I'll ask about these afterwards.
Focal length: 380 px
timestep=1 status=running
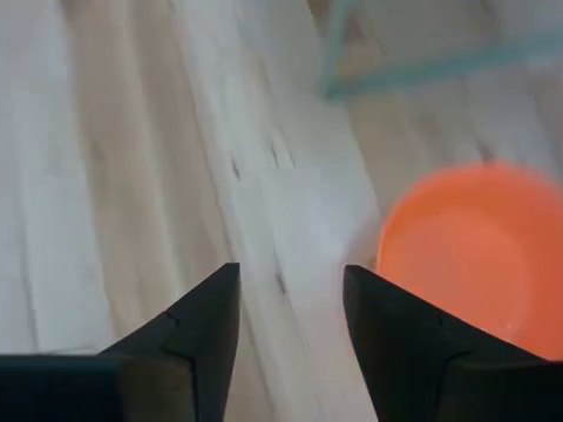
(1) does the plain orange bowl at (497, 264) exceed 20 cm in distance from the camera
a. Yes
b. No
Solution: a. Yes
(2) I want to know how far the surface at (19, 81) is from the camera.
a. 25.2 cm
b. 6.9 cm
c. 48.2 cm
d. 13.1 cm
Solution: a. 25.2 cm
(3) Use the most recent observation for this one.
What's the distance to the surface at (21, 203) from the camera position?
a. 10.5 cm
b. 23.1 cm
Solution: b. 23.1 cm
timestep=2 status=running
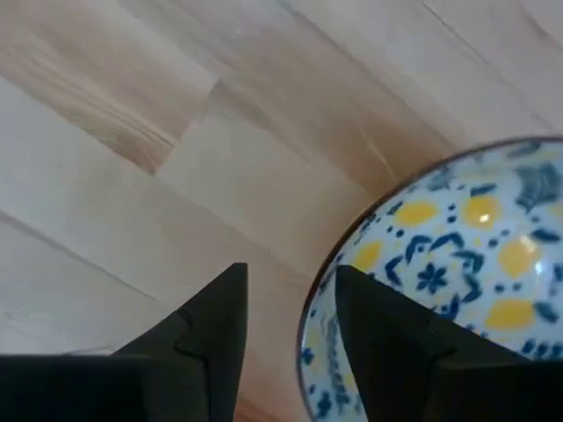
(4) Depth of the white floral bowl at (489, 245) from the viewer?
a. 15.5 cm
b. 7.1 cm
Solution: a. 15.5 cm
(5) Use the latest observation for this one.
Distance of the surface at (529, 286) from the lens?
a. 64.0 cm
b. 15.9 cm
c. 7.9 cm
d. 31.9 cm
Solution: b. 15.9 cm
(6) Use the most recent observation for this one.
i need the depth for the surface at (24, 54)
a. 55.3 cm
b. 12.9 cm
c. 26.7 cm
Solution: b. 12.9 cm
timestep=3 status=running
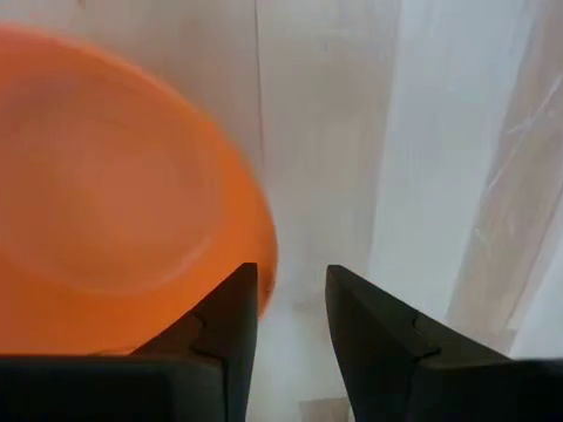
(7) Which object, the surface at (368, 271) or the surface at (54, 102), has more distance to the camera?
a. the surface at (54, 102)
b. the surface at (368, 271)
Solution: b. the surface at (368, 271)
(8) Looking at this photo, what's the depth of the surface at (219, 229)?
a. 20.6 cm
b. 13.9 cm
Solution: b. 13.9 cm
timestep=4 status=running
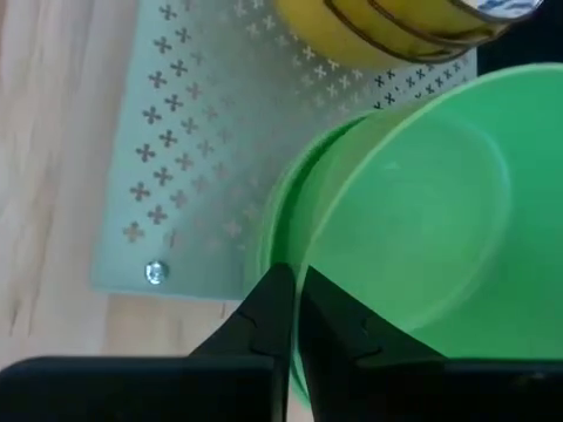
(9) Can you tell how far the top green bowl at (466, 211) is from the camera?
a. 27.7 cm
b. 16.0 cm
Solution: b. 16.0 cm
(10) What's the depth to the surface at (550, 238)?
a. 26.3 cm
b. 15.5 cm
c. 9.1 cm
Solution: b. 15.5 cm
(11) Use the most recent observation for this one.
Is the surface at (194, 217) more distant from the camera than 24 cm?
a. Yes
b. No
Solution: b. No
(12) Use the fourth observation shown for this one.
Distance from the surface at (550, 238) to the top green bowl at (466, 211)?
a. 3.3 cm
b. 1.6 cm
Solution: a. 3.3 cm
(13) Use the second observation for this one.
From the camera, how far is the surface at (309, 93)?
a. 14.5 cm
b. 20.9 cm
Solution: a. 14.5 cm
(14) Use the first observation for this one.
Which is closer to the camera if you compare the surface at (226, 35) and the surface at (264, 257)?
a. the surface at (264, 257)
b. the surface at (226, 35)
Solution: a. the surface at (264, 257)
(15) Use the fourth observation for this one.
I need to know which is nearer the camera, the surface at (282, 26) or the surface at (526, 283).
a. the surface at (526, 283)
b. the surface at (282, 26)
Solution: a. the surface at (526, 283)
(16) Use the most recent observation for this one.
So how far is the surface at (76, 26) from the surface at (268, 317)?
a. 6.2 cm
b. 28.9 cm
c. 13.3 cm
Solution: b. 28.9 cm
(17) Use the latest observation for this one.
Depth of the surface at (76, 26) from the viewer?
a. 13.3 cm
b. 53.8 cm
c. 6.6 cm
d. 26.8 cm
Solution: d. 26.8 cm
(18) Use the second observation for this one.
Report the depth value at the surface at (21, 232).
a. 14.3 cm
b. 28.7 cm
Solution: a. 14.3 cm
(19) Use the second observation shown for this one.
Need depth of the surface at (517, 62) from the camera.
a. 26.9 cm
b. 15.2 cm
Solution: b. 15.2 cm
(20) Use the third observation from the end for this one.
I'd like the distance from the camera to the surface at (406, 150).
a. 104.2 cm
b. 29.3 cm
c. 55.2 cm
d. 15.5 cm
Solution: d. 15.5 cm
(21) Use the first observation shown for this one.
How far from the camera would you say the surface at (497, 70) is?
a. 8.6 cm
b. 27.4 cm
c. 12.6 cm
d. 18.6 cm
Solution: b. 27.4 cm
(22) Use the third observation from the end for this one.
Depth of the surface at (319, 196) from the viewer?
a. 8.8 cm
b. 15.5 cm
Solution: b. 15.5 cm
